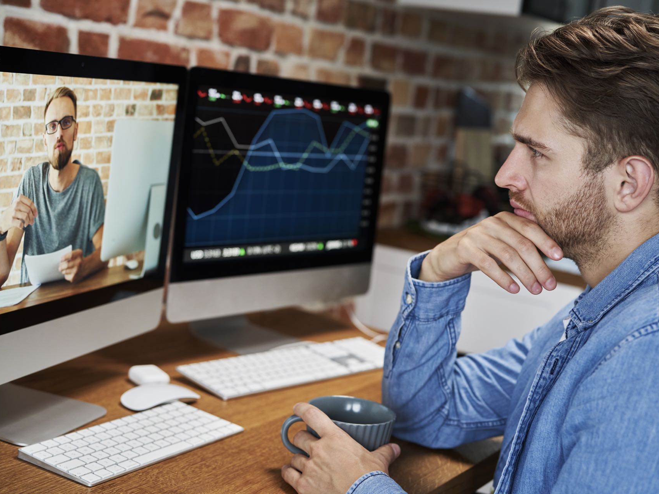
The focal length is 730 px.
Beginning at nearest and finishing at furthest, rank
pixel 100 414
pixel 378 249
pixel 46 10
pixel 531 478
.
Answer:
pixel 531 478 < pixel 100 414 < pixel 46 10 < pixel 378 249

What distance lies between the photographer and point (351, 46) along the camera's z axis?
81.7 inches

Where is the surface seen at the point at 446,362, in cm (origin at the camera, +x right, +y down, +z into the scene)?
(19, 19, 118)

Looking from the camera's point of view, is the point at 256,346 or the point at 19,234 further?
the point at 256,346

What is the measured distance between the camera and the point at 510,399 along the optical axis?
121 centimetres

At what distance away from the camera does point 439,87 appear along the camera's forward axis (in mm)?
2549

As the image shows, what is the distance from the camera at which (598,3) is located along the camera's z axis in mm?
2178

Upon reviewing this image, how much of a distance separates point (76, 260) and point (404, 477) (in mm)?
565

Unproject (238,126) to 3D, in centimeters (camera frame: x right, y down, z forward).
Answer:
(-17, -22, 133)

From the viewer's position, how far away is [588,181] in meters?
0.93

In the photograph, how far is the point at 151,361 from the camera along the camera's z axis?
1.33 m

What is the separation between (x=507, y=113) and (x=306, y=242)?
1.77 m

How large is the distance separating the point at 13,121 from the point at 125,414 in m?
0.46

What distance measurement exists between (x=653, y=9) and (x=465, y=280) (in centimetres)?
152

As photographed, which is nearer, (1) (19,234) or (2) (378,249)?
(1) (19,234)

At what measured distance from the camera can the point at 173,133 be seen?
3.99 feet

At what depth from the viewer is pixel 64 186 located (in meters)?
1.01

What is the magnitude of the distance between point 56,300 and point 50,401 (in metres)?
0.18

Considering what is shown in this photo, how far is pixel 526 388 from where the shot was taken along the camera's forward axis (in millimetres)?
1075

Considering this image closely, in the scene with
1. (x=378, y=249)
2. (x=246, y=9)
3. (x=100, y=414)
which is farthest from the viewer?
(x=378, y=249)

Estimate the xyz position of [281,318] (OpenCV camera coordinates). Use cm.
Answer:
(-11, 17, 170)

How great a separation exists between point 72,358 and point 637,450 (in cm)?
77
